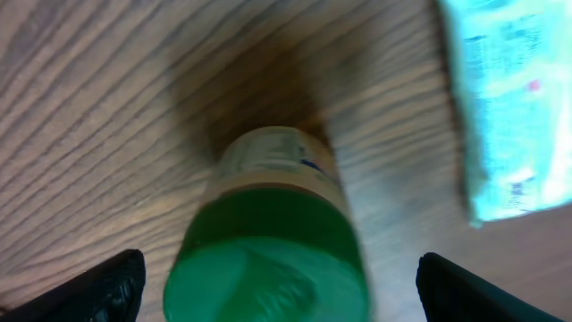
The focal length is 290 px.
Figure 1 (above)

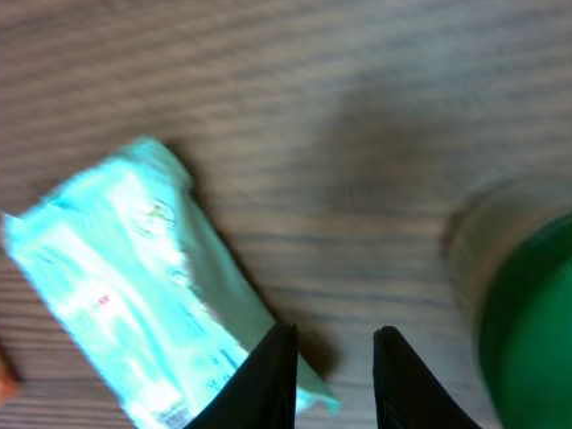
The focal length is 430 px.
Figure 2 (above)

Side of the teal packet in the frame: left.
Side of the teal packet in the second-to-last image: right.
